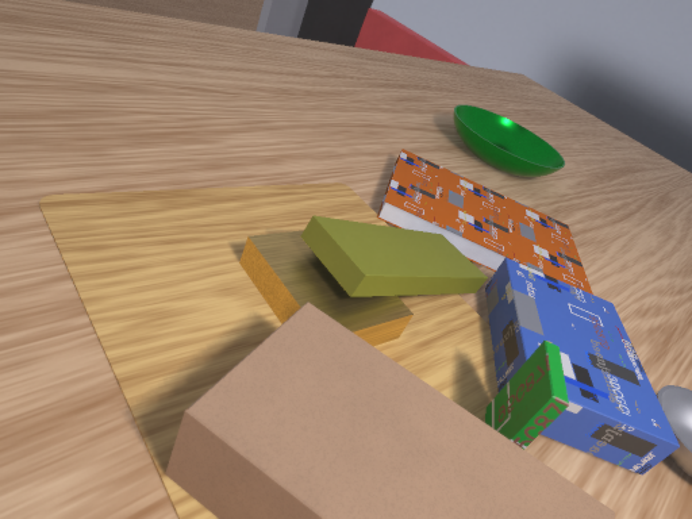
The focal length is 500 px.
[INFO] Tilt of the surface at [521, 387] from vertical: 0°
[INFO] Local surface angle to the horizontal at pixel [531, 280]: 0°
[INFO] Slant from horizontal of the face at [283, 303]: 90°
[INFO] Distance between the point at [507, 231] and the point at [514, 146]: 37.2 cm
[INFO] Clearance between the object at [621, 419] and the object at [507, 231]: 3.3 cm
